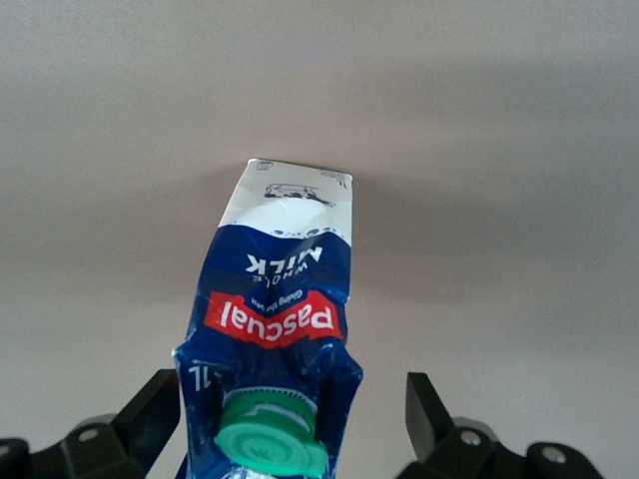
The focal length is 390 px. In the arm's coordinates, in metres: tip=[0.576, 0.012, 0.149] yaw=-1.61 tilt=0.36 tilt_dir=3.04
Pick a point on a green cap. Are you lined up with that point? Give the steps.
Green cap: pixel (273, 446)
Going straight down, the gripper lands at: (309, 227)
Error right in the image ~ -0.003 m
Error up in the image ~ 0.022 m, ignoring height (the point only appears below the landing spot because of the viewpoint)
Image right, in the arm's axes = (cos(yaw), sin(yaw)) = (cos(-1.61), sin(-1.61)) = (-0.039, -0.999)
Image up, in the arm's axes = (-sin(yaw), cos(yaw)) = (0.999, -0.039)
Move = error right * image right + error up * image up = -0.003 * (-0.039, -0.999) + 0.022 * (0.999, -0.039) = (0.022, 0.002) m
New position = tip + move = (0.576, 0.012) + (0.022, 0.002) = (0.598, 0.014) m
Length of the move = sqrt(0.022**2 + 0.002**2) = 0.022 m
Lined up (within 0.02 m)? 0.022 >= 0.02, so no
